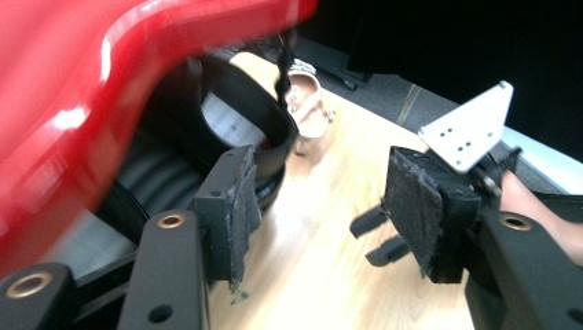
From the viewpoint of this photo, the point at (293, 171) is 47.0 cm away.
Between the point at (362, 62) and the point at (461, 57), the more distant from the lens is the point at (362, 62).
In this image, the depth of the point at (402, 68) is roughly 122.7 cm.
The camera depth at the point at (356, 311) is 36.7 cm.
